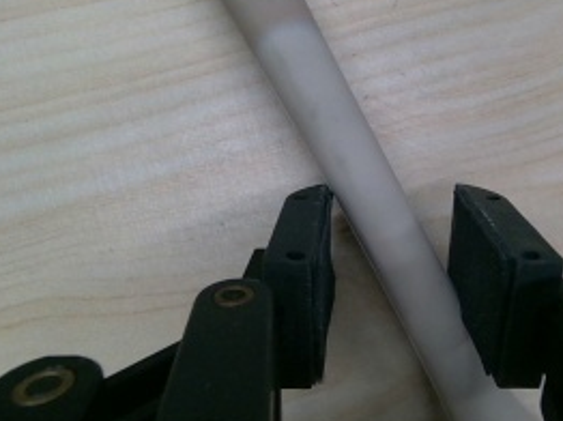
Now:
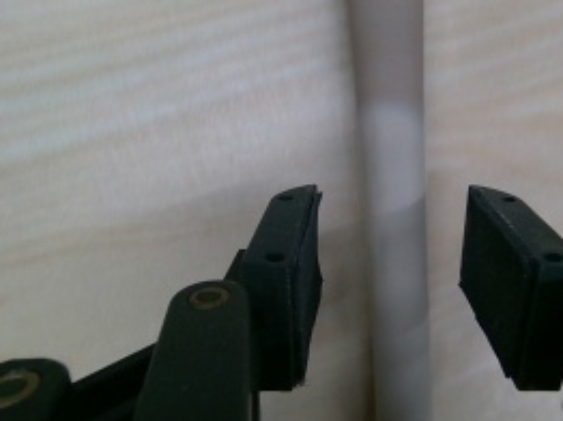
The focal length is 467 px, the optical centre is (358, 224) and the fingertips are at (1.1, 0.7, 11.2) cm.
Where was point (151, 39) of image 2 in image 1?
[147, 96]
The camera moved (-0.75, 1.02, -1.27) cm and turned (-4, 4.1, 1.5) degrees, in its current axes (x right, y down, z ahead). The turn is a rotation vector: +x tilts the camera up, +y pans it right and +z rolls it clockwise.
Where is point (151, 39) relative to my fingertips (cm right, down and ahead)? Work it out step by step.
In image 1: (147, 96)
Lens distortion: small
Without the rotation = (147, 96) rotated by (4, -4.1, -1.5) degrees = (96, 61)
Shift in x = 96 - 151 = -55 px
Pixels from centre = 96 - 358 = -262 px
Depth = (focal length * move right - pixels from centre * move ahead) / shift = (467 * (-0.75) - (-262) * (-1.27)) / (-55) = (-350.25 - 332.74) / (-55) = -682.99 / (-55) = 12.4 cm
Right of the camera = (x - centre x) * depth / focal length = (151 - 358) * 12.4 / 467 = -5.5 cm
Down from the camera = (y - centre y) * depth / focal length = (39 - 224) * 12.4 / 467 = -4.9 cm
From the fingertips = (right, down, depth) - fingertips = (-5.5, -4.9, 12.4) - (1.1, 0.7, 11.2) = (-6.6, -5.6, 1.2) cm
Between the fingers? no
